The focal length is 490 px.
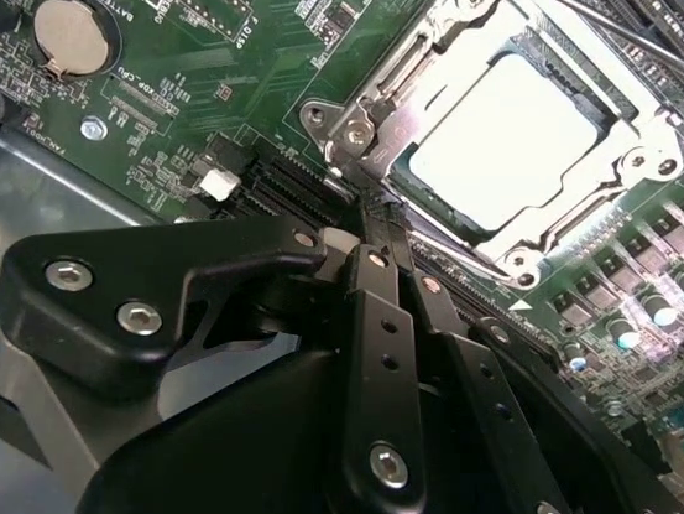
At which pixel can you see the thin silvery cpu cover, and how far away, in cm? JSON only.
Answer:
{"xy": [637, 125], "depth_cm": 14.2}

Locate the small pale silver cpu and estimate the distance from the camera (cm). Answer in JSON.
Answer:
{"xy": [502, 138], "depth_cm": 14.0}

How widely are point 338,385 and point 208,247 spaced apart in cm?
3.6

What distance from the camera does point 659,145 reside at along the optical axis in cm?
14.4

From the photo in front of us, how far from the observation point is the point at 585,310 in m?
0.175

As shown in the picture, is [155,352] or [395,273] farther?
[395,273]

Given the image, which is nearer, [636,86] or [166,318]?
[166,318]

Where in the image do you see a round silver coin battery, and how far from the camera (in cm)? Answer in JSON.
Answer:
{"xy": [72, 35], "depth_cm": 13.1}

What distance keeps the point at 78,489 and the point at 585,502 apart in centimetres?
8.1

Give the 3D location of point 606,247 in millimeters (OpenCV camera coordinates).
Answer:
(90, -3, 167)

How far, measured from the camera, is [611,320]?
0.185m

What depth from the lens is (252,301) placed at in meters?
0.108

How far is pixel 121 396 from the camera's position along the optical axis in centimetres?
6.9

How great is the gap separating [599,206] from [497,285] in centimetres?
4.3

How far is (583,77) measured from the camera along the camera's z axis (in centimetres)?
13.1

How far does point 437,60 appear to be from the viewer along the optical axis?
130 millimetres

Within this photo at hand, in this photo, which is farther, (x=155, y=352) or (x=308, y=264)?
(x=308, y=264)

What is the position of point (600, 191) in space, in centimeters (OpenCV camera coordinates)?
(8.0, -2.0, 15.2)

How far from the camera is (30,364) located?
0.068 metres

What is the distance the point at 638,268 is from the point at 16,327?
178 mm
